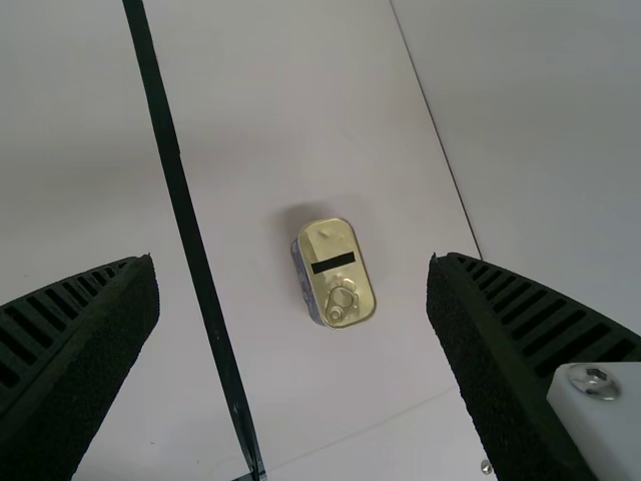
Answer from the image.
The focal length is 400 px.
Question: Given 21 centimetres, is the spot at (x=394, y=131) nearer the camera than that? Answer yes or no.
Answer: No.

Question: Given 26 centimetres, is the tin near (x=339, y=271) nearer the camera than that? Answer yes or no.
Answer: No.

Question: Given 47 centimetres, is the spot at (x=269, y=435) nearer the camera than that? Answer yes or no.
Answer: Yes.

Question: Given 80 centimetres, is the spot at (x=590, y=148) nearer the camera than that? Answer yes or no.
Answer: Yes.

